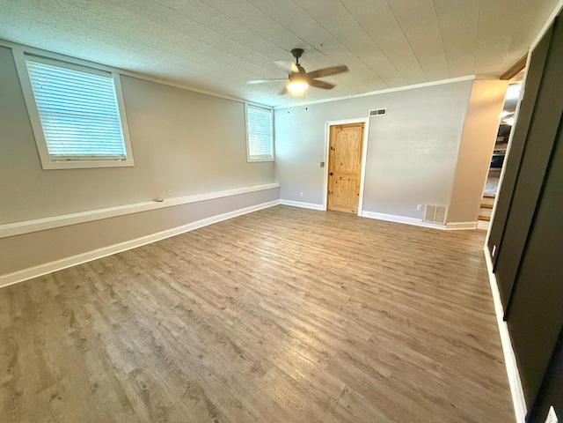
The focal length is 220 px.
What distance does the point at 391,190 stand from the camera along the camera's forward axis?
461 centimetres

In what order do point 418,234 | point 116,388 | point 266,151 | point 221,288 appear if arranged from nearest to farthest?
point 116,388, point 221,288, point 418,234, point 266,151

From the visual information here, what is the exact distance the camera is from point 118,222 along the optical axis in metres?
3.33

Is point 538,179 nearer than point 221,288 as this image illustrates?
Yes

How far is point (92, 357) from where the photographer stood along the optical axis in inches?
63.5

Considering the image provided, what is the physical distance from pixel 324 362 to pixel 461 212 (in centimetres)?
415

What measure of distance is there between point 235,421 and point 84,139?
379 centimetres

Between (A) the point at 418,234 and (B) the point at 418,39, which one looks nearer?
(B) the point at 418,39

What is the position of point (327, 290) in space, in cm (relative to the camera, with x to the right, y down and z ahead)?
(51, 87, 238)

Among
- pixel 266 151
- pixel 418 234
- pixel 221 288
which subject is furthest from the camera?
pixel 266 151

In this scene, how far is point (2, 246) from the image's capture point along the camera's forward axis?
246cm

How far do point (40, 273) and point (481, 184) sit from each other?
6891 millimetres

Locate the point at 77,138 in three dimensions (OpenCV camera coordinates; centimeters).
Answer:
(-280, -100, 297)

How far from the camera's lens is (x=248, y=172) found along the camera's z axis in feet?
18.3

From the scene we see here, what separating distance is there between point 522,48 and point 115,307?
17.5 ft

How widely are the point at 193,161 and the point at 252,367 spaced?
385 cm

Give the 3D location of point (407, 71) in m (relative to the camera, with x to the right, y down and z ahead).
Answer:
(1.94, -2.14, 3.31)

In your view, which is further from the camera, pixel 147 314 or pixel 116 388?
pixel 147 314

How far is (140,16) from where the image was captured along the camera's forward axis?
1940 mm

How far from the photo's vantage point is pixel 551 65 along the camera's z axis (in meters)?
1.70

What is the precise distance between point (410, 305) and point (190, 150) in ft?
14.1

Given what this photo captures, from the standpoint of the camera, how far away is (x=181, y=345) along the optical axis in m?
1.72

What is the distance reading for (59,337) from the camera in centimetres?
180
